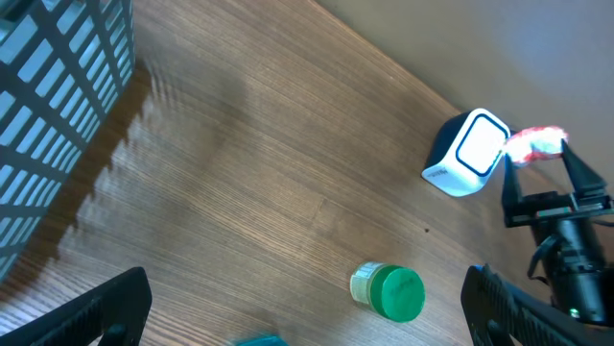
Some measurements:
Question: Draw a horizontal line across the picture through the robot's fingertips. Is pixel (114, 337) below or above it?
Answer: below

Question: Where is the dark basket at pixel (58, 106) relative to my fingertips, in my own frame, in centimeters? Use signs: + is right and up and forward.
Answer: -18.5, 1.7, 15.7

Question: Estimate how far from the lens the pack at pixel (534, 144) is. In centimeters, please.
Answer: 37.8

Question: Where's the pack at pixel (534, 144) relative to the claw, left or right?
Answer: right

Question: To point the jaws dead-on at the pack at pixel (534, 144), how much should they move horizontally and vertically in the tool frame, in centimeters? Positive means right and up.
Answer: 27.9, -6.2

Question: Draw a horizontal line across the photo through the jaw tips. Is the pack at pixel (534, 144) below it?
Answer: no

